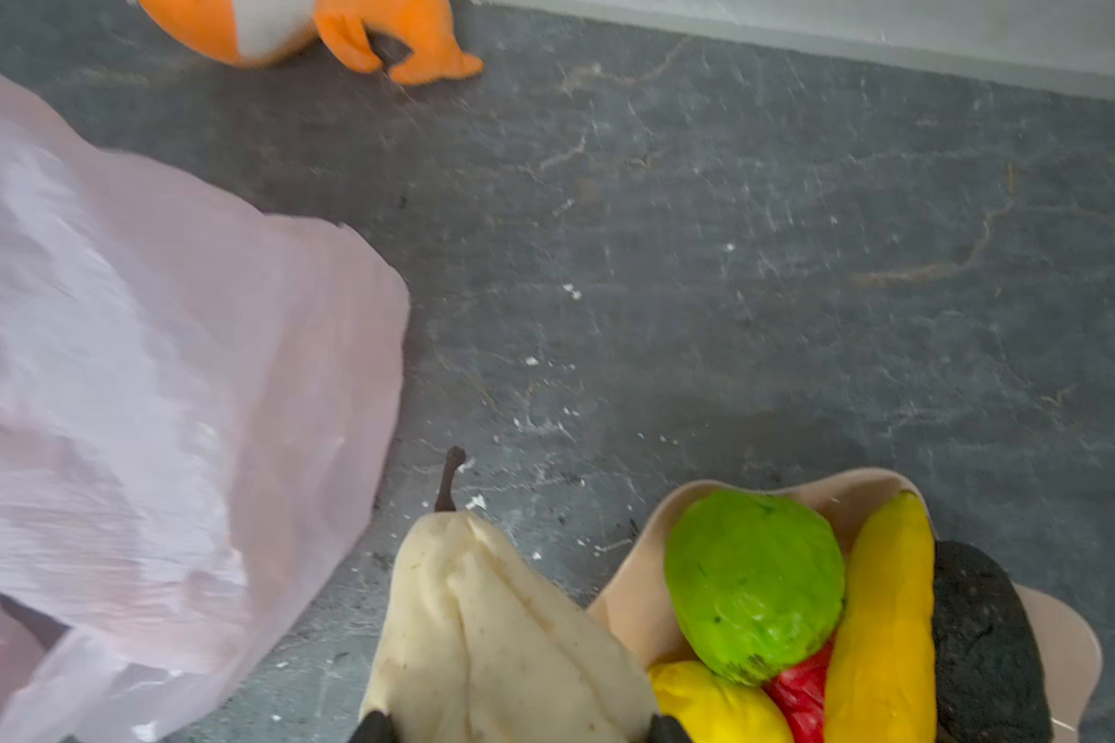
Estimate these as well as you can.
**How do the beige pear and the dark avocado compare, which is closer to the camera? Format: JSON**
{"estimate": "beige pear"}

**10 cm: is the green ball wider than that? Format: JSON**
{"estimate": false}

**How far is the table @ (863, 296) from where the picture was taken, in centimeters? Format: JSON**
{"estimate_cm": 34.0}

**How far apart, point to point, are the peach plate @ (1069, 645) and the plastic bag @ (54, 375), in centimeters? Format: JSON**
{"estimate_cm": 38.2}

